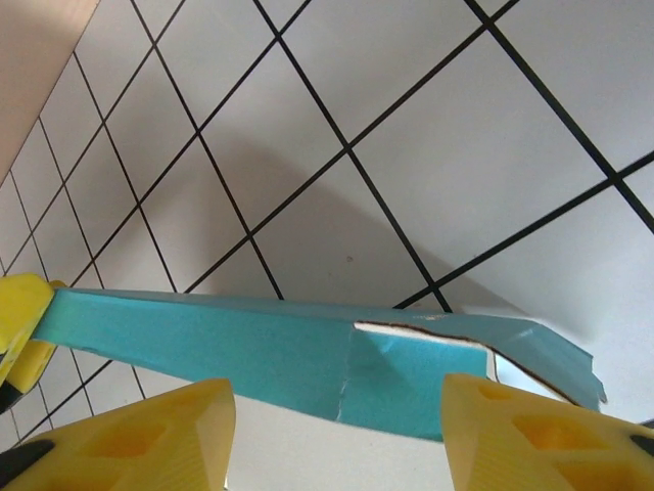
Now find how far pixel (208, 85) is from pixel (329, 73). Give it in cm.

I get 11.3 cm.

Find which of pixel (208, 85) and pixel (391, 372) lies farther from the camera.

Pixel (208, 85) is the farther one.

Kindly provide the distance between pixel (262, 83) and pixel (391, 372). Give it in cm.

24.0 cm or so.

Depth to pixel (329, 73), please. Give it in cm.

25.8 cm.

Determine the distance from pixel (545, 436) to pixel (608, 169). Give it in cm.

Just about 15.9 cm.

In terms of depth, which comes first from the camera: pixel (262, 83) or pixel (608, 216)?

Pixel (608, 216) is nearer the lens.

